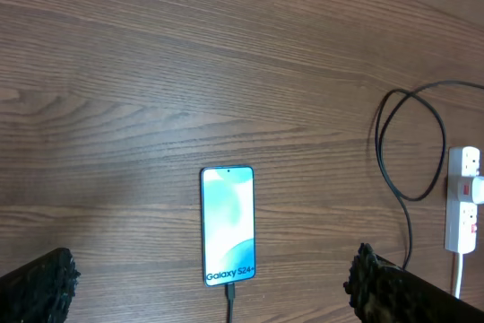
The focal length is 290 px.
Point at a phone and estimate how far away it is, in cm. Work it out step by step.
Pixel: (228, 196)
Opposite edges: (226, 167), (230, 282)
Size in the image = sqrt((230 - 226)**2 + (282 - 167)**2) = 115 px
True size ~ 15.7 cm
Depth = focal length * true size / size in the image = 290 * 15.7 / 115 = 39.6 cm
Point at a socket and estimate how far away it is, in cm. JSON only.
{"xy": [459, 239], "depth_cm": 55.9}
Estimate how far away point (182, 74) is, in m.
0.374
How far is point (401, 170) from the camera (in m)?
0.527
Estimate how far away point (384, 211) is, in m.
0.514
